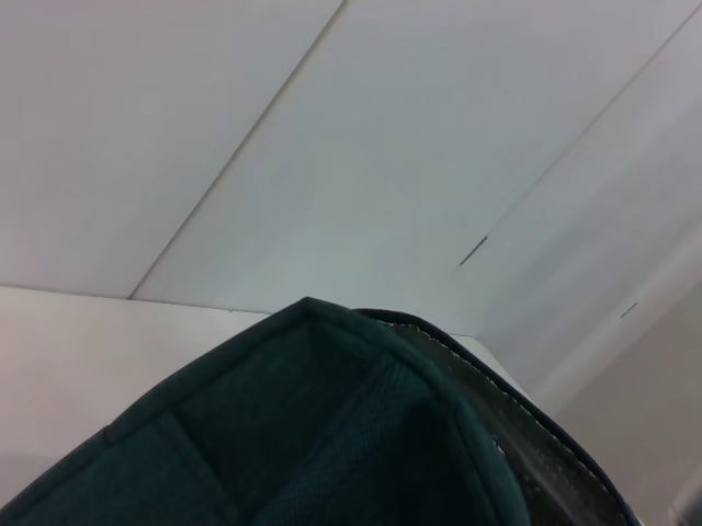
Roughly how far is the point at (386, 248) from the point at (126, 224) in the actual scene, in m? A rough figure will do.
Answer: 0.27 metres
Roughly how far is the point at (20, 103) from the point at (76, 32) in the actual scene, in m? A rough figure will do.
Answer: 0.04 metres
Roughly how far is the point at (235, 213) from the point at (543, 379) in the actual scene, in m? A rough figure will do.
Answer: 1.09 metres
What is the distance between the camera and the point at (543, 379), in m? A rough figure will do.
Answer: 1.39 metres
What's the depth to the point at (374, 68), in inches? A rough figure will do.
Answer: 17 inches
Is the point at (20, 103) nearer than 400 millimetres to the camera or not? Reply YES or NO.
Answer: YES
